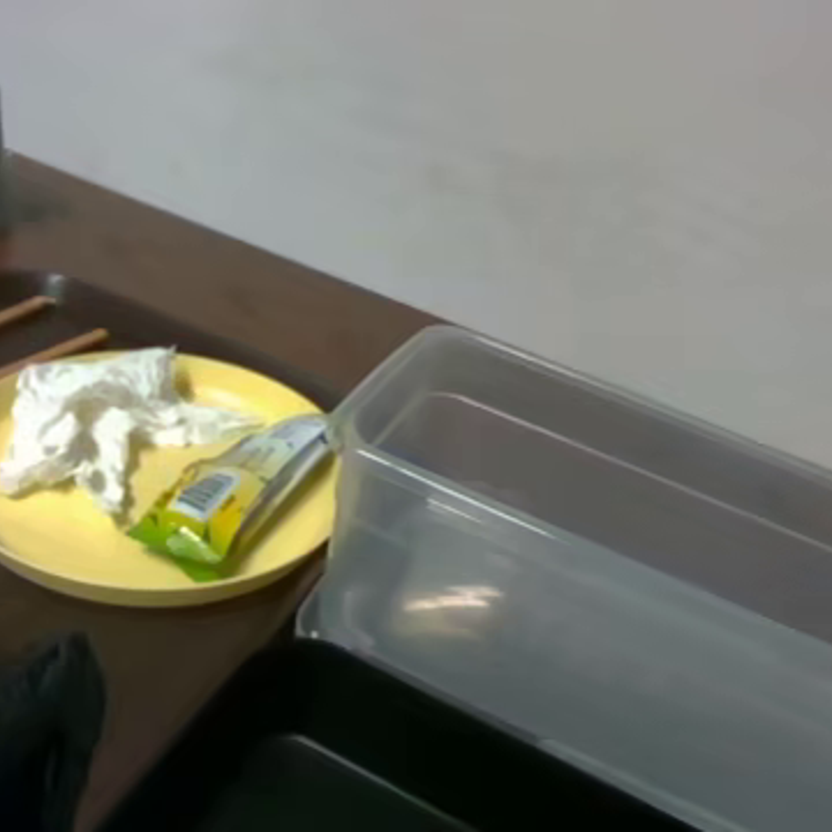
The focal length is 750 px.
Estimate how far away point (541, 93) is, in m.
0.552
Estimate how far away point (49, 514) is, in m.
0.325
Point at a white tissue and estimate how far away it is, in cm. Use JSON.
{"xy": [95, 405], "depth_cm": 36.1}
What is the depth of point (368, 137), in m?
0.605
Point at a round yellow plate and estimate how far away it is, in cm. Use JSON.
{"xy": [49, 535], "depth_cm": 31.4}
